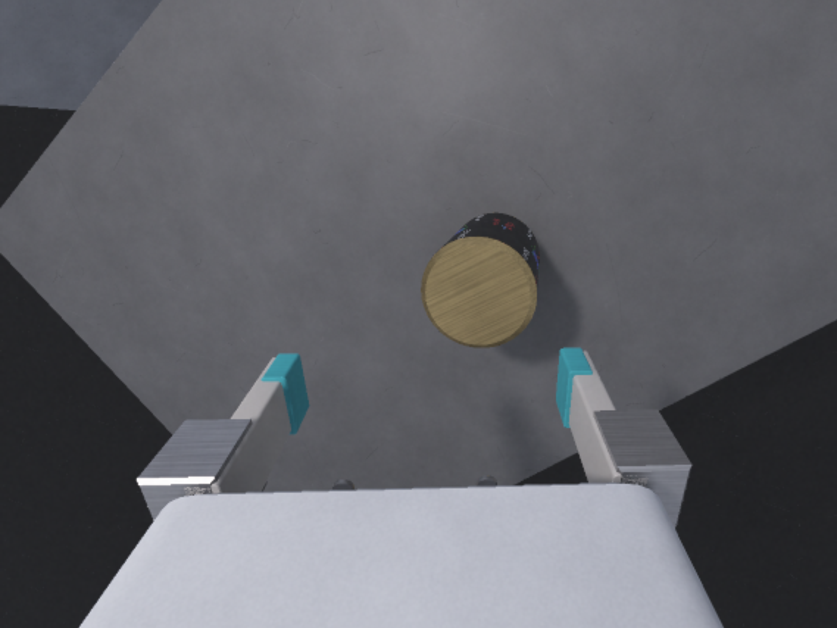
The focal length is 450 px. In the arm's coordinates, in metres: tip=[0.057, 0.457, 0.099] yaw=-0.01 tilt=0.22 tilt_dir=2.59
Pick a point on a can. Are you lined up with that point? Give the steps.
Can: at (483, 281)
Spot straight below the gripper: (476, 288)
Gap right in the image ≈ 0.005 m
Gap up in the image ≈ 0.005 m
Image right, in the arm's axes = (cos(yaw), sin(yaw)) = (cos(-0.01), sin(-0.01)) = (1.000, -0.010)
Image up, in the arm's axes = (-sin(yaw), cos(yaw)) = (0.010, 1.000)
Move = gap right * image right + gap up * image up = 0.005 * (1.000, -0.010) + 0.005 * (0.010, 1.000) = (0.005, 0.005) m
New position = tip + move = (0.057, 0.457) + (0.005, 0.005) = (0.062, 0.462) m
Length of the move = sqrt(0.005^2 + 0.005^2) = 0.007 m
Lined up (within 0.02 m)? 0.007 < 0.02, so yes
